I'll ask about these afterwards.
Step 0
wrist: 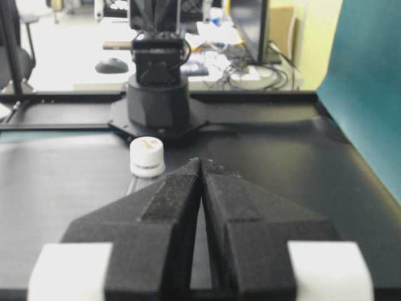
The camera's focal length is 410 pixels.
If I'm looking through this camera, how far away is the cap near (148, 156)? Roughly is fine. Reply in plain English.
I'd estimate 37 cm.
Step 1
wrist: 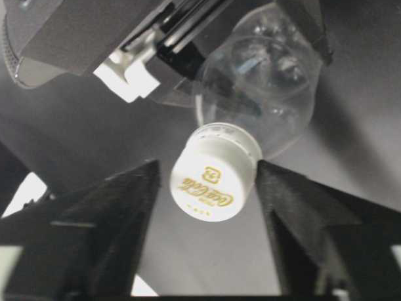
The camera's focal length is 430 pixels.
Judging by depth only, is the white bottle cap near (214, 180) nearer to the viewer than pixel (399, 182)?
Yes
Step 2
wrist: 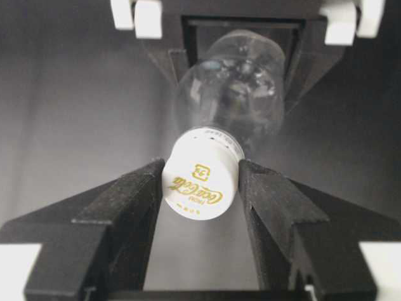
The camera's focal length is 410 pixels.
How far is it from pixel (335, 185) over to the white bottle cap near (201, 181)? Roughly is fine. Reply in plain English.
Around 24 cm, point to point.
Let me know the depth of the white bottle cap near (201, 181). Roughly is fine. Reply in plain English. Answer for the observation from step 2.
The camera is 15 cm from the white bottle cap near (201, 181).
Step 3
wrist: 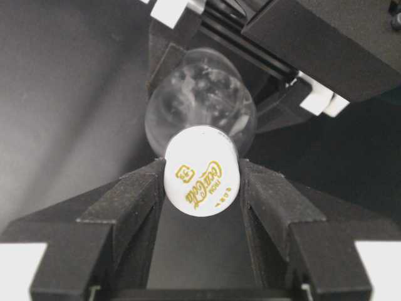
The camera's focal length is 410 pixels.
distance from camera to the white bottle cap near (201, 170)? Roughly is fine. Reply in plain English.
15 cm or so.
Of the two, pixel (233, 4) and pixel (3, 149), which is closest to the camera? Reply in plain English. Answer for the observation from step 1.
That would be pixel (233, 4).
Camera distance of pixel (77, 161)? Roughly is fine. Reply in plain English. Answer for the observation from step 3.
Estimated at 37 cm.
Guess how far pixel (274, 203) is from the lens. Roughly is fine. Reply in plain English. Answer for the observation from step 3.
Estimated at 10 cm.
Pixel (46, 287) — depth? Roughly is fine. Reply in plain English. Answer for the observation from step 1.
Maybe 8 cm.
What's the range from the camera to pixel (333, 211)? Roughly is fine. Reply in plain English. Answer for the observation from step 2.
The depth is 9 cm.
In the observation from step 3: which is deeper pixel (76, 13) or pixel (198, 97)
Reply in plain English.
I think pixel (76, 13).
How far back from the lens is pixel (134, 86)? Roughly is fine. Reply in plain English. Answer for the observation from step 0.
77 cm.
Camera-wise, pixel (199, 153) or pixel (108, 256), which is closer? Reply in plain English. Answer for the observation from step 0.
Closer: pixel (108, 256)
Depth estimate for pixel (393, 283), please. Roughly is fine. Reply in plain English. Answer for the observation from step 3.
Close to 8 cm.
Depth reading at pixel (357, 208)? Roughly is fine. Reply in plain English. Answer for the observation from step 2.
It's 10 cm away.
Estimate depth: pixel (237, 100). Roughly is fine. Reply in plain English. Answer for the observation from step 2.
It's 21 cm away.
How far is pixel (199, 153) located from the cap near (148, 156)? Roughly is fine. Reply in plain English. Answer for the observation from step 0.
Straight line: 40 cm.
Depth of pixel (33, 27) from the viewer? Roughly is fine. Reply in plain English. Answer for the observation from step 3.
It's 33 cm away.
